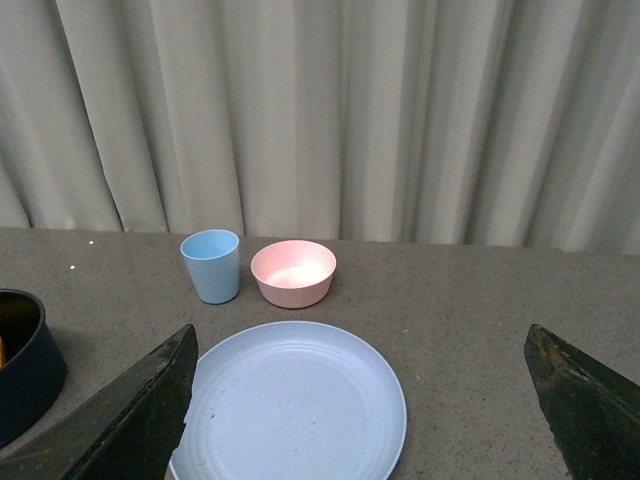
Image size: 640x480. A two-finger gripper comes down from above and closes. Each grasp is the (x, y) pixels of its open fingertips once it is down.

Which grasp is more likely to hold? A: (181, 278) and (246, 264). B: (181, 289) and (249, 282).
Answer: A

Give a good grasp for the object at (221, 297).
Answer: [[181, 277], [246, 268]]

